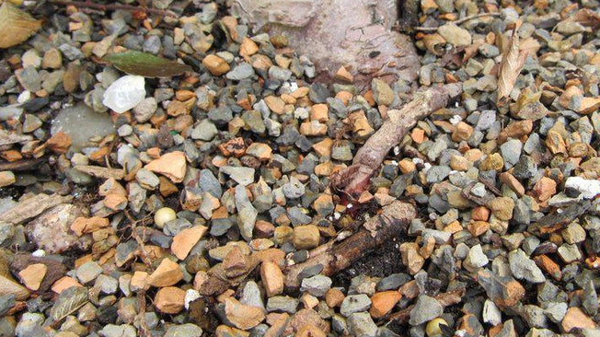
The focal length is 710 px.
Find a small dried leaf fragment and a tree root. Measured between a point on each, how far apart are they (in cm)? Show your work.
Small dried leaf fragment: at (145, 64), depth: about 23.5 cm
Tree root: at (390, 138), depth: about 23.0 cm
Difference across the image: about 8.5 cm
Depth difference = 23.5 - 23.0 = 0.5 cm
Straight-line distance = sqrt(difference across the image^2 + depth difference^2) = sqrt(8.5^2 + 0.5^2) = 8.5 cm
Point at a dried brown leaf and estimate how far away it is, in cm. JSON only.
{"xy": [510, 66], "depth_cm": 24.1}
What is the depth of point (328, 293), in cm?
19.8
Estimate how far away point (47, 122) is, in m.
0.24
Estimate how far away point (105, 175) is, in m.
0.22
